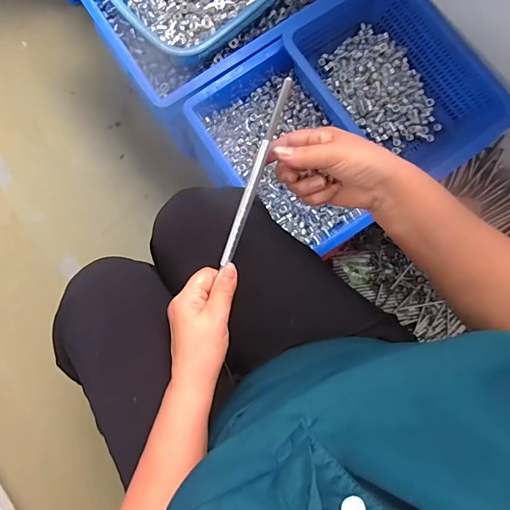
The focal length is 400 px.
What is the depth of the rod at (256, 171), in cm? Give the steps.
Opposite edges: (289, 77), (223, 267)
Physical size ≈ 20.2 cm
Size in pixels = √((289 - 223)² + (267 - 77)²) = 201 px
Depth = focal length × physical size / size in pixels = 400 × 20.2 / 201 = 40.2 cm
